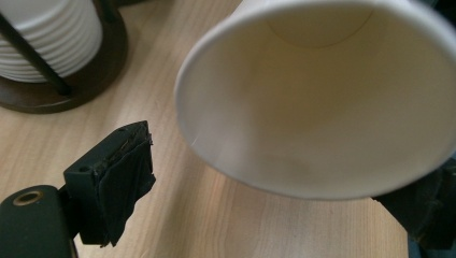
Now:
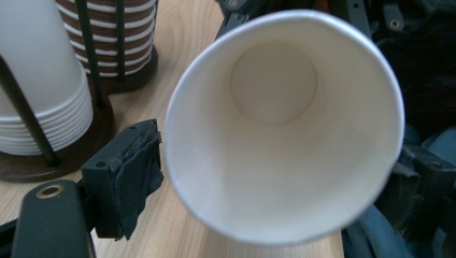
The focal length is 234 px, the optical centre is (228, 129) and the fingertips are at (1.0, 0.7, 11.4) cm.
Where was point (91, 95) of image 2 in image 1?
[95, 4]
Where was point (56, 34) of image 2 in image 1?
out of view
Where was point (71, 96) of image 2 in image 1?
[61, 0]
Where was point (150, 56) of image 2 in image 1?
out of view
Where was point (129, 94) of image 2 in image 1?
[144, 5]
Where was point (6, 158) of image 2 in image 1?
[11, 85]
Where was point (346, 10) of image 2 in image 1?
out of view
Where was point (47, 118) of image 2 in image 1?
[37, 32]
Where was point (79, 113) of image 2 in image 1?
[79, 26]
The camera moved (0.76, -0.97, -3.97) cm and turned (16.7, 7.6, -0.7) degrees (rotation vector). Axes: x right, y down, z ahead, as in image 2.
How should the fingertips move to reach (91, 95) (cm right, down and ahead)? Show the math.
In image 1: (95, 4)
Lens distortion: small
Without the rotation = (95, 4) rotated by (-16.7, -7.6, 0.7) degrees = (69, 74)
Shift in x = 69 - 91 = -22 px
Pixels from centre = 69 - 228 = -159 px
Depth = (focal length * move right - pixels from centre * move ahead) / shift = (234 * 0.76 - (-159) * (-3.97)) / (-22) = (177.84 - 631.23) / (-22) = -453.39 / (-22) = 20.6 cm
Right of the camera = (x - centre x) * depth / focal length = (91 - 228) * 20.6 / 234 = -12.1 cm
Down from the camera = (y - centre y) * depth / focal length = (95 - 129) * 20.6 / 234 = -3.0 cm
From the fingertips = (right, down, depth) - fingertips = (-12.1, -3.0, 20.6) - (1.0, 0.7, 11.4) = (-13.1, -3.7, 9.2) cm
If I closed now, would that point be between the fingertips? no
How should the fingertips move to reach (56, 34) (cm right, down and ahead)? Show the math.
In image 1: out of view, so can't triangulate
Depth ~ 13.6 cm
Right of the camera = (x - centre x) * depth / focal length = (56 - 228) * 13.6 / 234 = -10.0 cm
Down from the camera = (y - centre y) * depth / focal length = (34 - 129) * 13.6 / 234 = -5.5 cm
From the fingertips = (right, down, depth) - fingertips = (-10.0, -5.5, 13.6) - (1.0, 0.7, 11.4) = (-11.0, -6.2, 2.2) cm
If I closed now, would that point be between the fingertips? no
